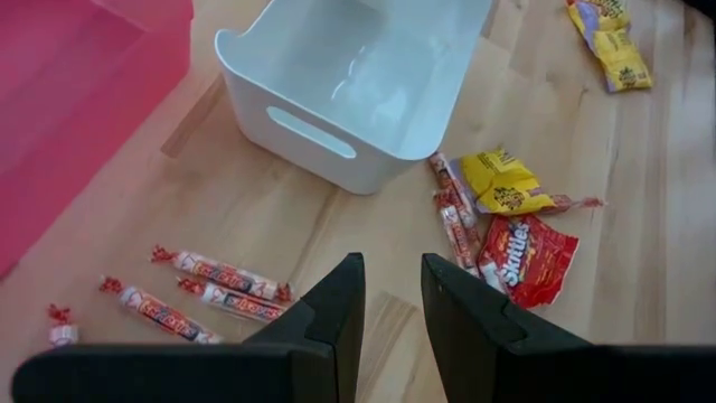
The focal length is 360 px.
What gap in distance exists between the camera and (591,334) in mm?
290

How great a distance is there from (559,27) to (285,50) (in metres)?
0.325

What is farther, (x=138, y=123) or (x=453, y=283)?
(x=138, y=123)

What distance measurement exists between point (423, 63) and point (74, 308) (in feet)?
1.038

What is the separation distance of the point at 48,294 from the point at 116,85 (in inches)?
4.87

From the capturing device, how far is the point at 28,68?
238mm

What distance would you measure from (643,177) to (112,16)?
0.499 metres

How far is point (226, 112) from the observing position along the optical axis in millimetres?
267

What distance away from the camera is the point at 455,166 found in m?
0.297

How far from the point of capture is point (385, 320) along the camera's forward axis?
24.9cm

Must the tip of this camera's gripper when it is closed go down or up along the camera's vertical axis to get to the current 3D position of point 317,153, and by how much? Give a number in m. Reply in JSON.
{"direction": "up", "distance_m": 0.052}

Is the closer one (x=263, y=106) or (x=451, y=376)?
(x=451, y=376)

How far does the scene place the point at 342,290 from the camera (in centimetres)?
7.9

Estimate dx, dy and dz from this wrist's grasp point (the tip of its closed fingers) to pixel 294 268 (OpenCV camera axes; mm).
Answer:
(-55, 24, 135)

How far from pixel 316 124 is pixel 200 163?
0.101 m

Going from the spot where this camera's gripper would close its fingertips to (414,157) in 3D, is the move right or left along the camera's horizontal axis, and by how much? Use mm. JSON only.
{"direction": "right", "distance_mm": 20}

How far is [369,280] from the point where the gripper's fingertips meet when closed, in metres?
0.150

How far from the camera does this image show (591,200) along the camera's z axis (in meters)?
0.325

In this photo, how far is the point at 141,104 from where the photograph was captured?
234 millimetres

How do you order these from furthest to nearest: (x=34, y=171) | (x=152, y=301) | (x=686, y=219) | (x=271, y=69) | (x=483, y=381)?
(x=686, y=219), (x=271, y=69), (x=152, y=301), (x=34, y=171), (x=483, y=381)

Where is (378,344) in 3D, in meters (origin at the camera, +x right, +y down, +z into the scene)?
(0.012, 0.094, 0.243)

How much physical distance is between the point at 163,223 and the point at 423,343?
0.191 meters

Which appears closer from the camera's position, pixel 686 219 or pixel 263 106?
pixel 263 106

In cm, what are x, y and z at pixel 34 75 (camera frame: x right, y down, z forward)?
(-21.7, -8.6, 23.8)

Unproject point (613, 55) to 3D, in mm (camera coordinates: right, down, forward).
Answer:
(284, -168, 403)

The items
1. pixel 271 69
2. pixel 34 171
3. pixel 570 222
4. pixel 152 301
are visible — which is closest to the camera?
pixel 34 171

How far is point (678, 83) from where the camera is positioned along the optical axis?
44.2 centimetres
